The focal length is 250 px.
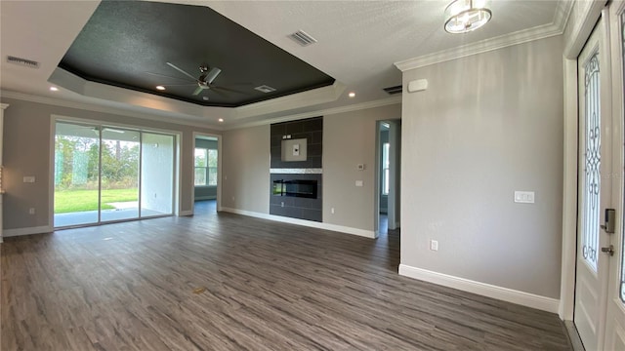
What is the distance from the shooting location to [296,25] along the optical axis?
2.48 m

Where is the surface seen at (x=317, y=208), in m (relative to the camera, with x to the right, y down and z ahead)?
(0.13, 0.81, 6.30)

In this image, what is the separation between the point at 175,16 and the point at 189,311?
10.6ft

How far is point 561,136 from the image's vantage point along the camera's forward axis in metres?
2.44

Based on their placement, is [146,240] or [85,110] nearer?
[146,240]

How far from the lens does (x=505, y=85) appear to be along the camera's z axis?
2701mm

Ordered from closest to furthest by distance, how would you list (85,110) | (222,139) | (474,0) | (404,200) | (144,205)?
(474,0)
(404,200)
(85,110)
(144,205)
(222,139)

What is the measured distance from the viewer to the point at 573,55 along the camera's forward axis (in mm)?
2287

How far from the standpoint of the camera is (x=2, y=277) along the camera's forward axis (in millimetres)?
3113

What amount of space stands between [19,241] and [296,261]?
17.2 ft

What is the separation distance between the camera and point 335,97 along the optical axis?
16.8 feet

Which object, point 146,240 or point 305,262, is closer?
point 305,262

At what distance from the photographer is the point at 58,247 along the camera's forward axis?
4355mm

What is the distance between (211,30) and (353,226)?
4.47m

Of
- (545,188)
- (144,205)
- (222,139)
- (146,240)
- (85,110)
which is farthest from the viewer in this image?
(222,139)

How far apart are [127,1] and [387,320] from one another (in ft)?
13.7

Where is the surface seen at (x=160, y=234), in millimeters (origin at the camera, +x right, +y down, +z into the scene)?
(-3196, 1243, 5324)

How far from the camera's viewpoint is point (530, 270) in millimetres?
2584

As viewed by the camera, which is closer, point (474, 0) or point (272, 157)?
point (474, 0)

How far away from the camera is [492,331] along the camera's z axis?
87.0 inches

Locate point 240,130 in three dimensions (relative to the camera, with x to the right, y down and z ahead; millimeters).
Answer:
(-2292, -1450, 8078)

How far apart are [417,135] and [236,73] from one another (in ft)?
11.1

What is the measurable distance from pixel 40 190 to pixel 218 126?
4.38 m
